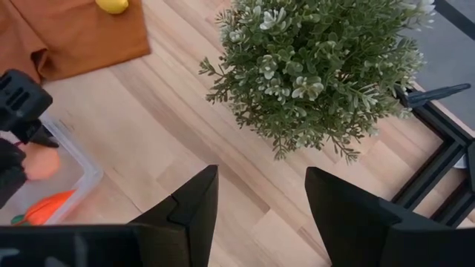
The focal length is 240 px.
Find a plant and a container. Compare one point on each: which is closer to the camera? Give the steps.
Plant: pixel (319, 56), depth: about 16.9 cm
Container: pixel (78, 176), depth: about 36.5 cm
Depths: 16.9 < 36.5
Answer: plant
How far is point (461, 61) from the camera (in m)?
1.224
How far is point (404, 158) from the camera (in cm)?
35.4
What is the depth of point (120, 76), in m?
0.381
